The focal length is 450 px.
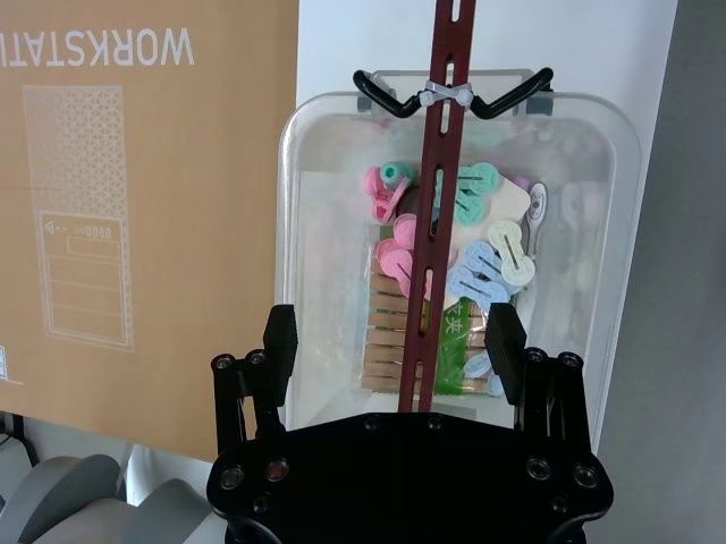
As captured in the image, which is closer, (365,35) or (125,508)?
(365,35)

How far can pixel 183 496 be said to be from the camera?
24.12 inches

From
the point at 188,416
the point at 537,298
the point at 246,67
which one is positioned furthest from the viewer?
the point at 188,416

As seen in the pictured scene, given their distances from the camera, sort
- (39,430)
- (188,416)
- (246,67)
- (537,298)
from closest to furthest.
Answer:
(537,298) < (246,67) < (188,416) < (39,430)

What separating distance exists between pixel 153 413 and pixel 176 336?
0.384 feet

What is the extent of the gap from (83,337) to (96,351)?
2.8 centimetres

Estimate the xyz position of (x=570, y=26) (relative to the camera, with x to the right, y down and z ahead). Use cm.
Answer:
(16.5, -19.4, 34.7)

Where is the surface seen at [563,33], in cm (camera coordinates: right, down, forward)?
(16.1, -19.0, 34.9)

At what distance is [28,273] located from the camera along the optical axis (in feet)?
1.960

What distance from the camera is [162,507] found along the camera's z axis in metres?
0.584

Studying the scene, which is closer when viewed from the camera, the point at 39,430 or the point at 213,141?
the point at 213,141

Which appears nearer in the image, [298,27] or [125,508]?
[298,27]

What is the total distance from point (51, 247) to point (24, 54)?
9.30 inches

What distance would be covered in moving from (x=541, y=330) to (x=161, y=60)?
19.06 inches

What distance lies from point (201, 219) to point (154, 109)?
0.134 metres

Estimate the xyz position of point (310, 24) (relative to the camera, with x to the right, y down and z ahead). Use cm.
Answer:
(-4.6, -22.7, 40.3)

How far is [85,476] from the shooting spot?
640 millimetres

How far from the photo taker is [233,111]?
47.8 cm

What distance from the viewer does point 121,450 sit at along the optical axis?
0.721 meters

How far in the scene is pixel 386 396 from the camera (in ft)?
1.356

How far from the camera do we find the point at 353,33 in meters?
0.393

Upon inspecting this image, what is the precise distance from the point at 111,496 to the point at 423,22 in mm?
767

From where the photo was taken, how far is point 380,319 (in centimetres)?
39.1
